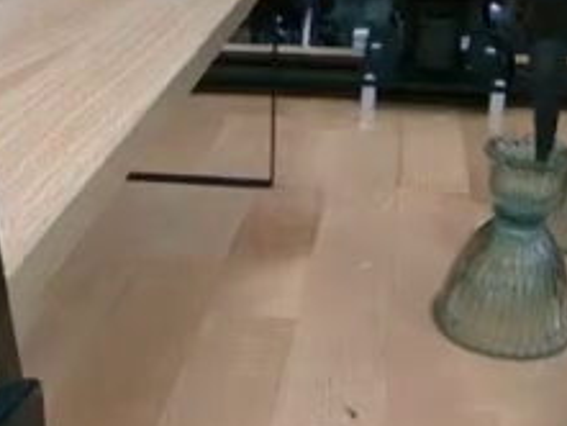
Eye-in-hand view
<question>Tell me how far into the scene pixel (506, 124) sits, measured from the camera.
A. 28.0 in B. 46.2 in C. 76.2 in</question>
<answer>A</answer>
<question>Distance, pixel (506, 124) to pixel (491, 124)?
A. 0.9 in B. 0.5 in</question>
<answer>B</answer>
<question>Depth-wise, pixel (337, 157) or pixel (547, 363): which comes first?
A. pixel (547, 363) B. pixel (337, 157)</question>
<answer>A</answer>
